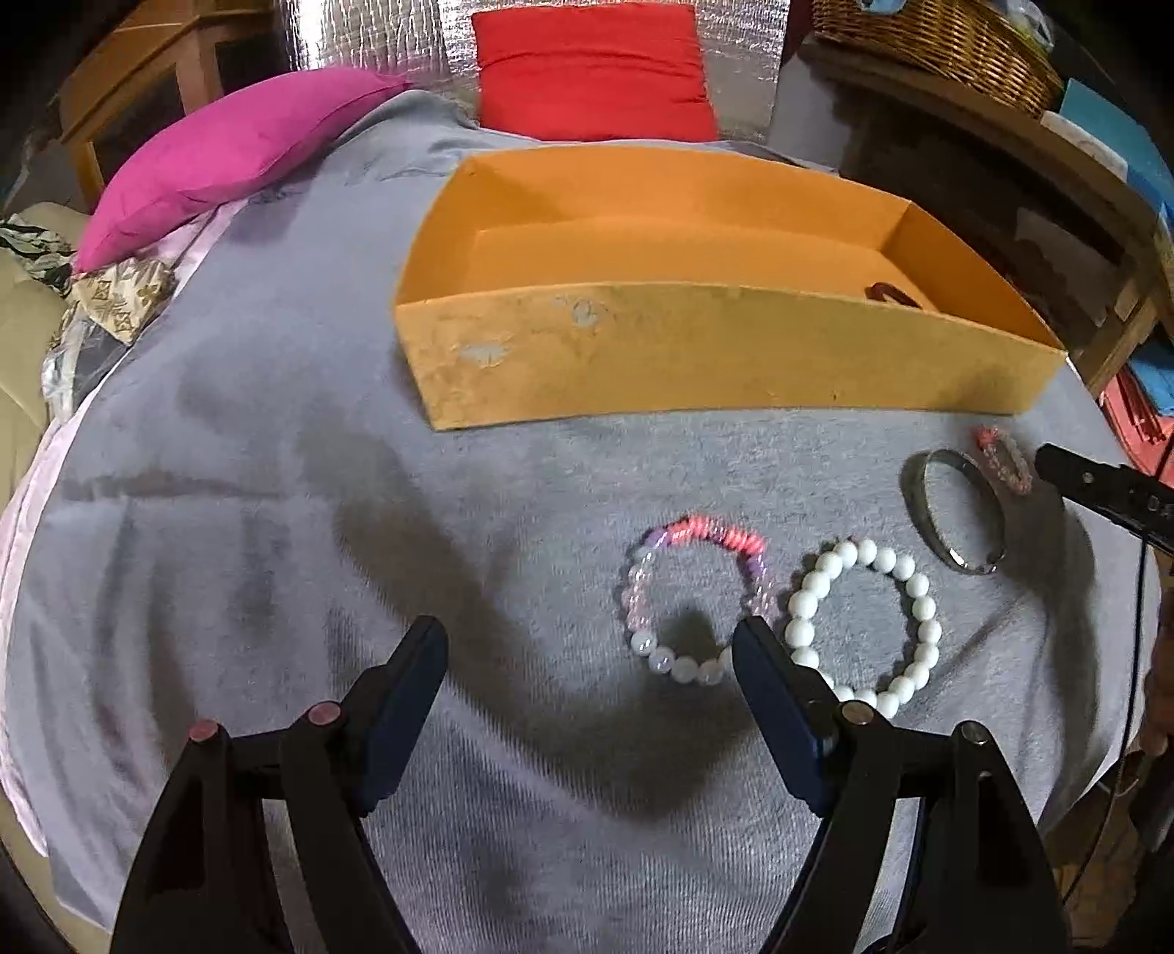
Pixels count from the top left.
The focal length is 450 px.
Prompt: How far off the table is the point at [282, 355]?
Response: 0.0 cm.

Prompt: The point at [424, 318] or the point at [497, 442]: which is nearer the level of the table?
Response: The point at [497, 442].

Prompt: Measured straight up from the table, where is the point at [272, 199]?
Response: 3.6 cm.

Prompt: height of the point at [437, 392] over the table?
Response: 2.3 cm.

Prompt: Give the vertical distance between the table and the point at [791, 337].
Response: 4.1 cm.

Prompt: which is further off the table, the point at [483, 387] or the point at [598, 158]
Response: The point at [598, 158].

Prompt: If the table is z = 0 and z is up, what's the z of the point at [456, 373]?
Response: 3.0 cm.

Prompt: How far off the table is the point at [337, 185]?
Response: 2.2 cm.

